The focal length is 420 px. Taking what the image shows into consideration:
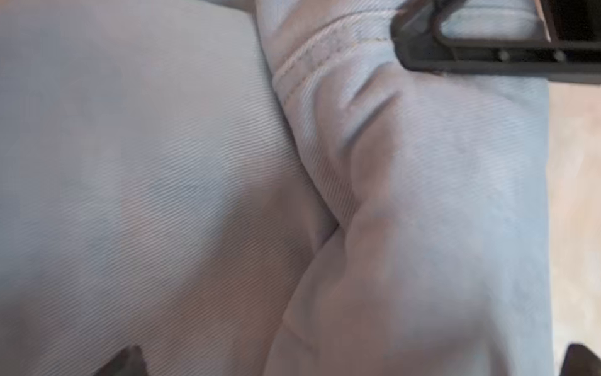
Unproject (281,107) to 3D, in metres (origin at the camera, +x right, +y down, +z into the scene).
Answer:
(-0.007, -0.031, 0.168)

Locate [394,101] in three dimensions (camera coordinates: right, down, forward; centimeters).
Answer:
(3.1, -2.7, 13.2)

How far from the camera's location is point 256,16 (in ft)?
0.561

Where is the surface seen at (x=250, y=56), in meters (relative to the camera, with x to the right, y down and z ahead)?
(-0.020, -0.051, 0.172)

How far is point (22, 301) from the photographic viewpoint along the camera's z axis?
16.0 centimetres

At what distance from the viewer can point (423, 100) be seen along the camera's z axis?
12.9 cm

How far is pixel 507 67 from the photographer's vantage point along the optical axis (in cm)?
11.7

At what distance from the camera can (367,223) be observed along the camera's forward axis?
0.131 meters

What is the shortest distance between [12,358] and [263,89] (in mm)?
117

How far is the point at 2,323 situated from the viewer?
159mm

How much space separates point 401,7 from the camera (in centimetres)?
13.6

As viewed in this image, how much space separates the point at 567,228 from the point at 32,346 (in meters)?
0.218

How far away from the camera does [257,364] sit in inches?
6.54

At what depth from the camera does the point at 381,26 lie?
0.136 meters
